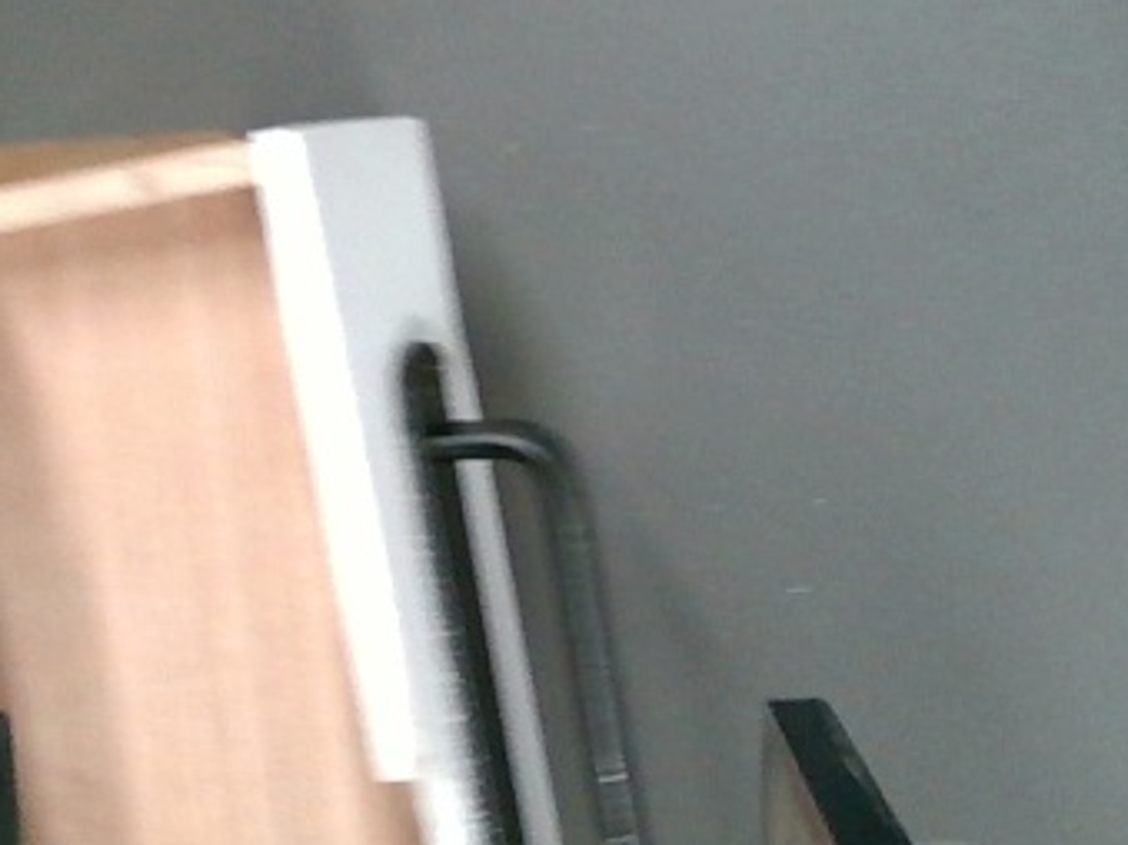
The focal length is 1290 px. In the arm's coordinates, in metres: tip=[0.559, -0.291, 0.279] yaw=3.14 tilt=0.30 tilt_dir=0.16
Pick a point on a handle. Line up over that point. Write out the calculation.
Handle: at (573, 547)
Spot straight below the gripper: (695, 374)
Error right in the image ≈ -0.009 m
Error up in the image ≈ -0.014 m
Image right, in the arm's axes = (cos(yaw), sin(yaw)) = (cos(3.14), sin(3.14)) = (-1.000, 0.002)
Image up, in the arm's axes = (-sin(yaw), cos(yaw)) = (-0.002, -1.000)
Move = error right * image right + error up * image up = -0.009 * (-1.000, 0.002) + (-0.014) * (-0.002, -1.000) = (0.009, 0.014) m
Target = tip + move = (0.559, -0.291) + (0.009, 0.014) = (0.568, -0.277) m
Length of the move = sqrt(0.009^2 + 0.014^2) = 0.017 m
Lined up already (within 0.02 m)? 0.017 < 0.02, so yes
